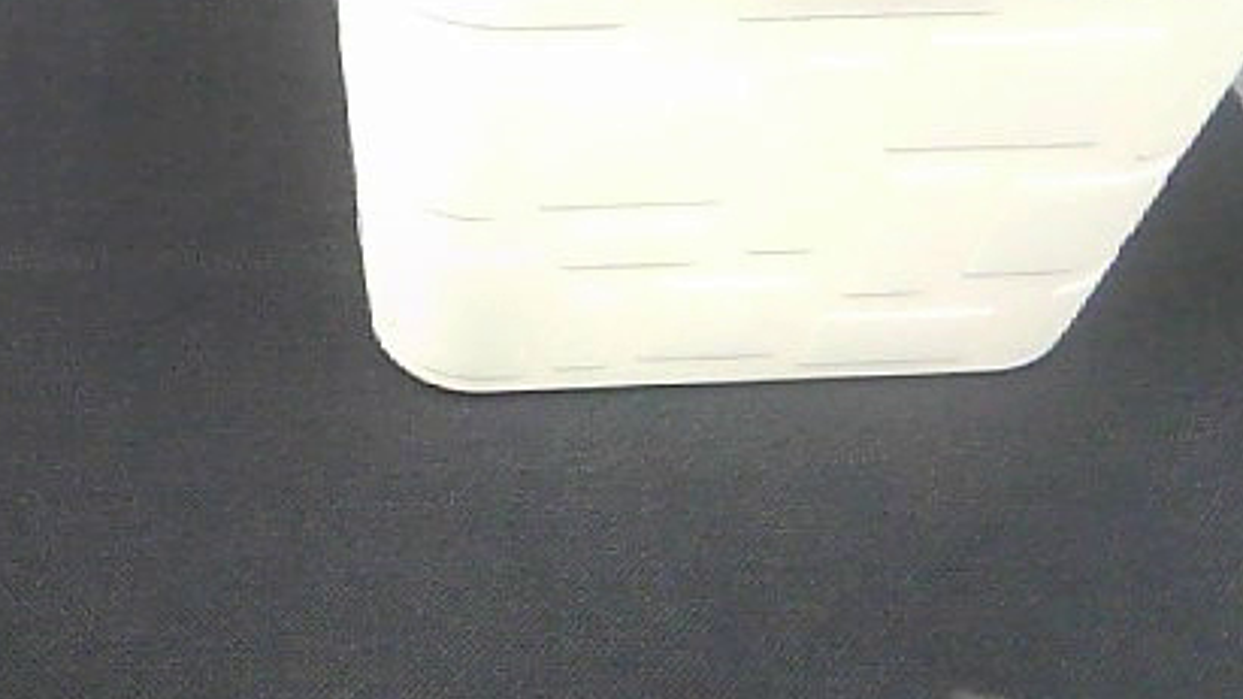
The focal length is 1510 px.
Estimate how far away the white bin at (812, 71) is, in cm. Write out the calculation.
Real span ~ 20.2 cm
Opposite edges: (343, 65), (1241, 65)
Span in pixels = 1241 - 343 = 898 px
Depth = focal length * real span / span in pixels = 1510 * 20.2 / 898 = 34.0 cm
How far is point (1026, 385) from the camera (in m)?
0.44
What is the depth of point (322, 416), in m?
0.43
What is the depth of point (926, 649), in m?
0.39
